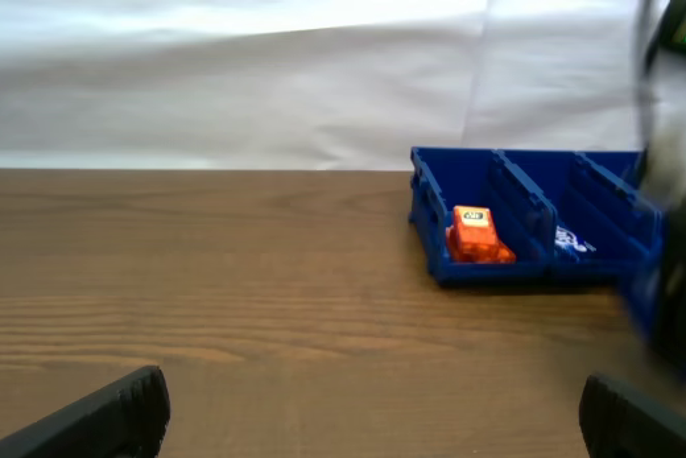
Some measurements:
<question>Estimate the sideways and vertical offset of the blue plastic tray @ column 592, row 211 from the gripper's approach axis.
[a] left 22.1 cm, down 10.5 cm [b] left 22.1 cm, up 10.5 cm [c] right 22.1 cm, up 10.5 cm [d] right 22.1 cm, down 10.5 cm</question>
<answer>d</answer>
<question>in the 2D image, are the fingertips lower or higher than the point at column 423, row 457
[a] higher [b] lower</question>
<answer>a</answer>
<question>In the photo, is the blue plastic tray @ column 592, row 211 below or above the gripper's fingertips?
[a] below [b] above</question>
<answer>b</answer>
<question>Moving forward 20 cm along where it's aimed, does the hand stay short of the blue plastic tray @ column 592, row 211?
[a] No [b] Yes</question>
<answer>b</answer>
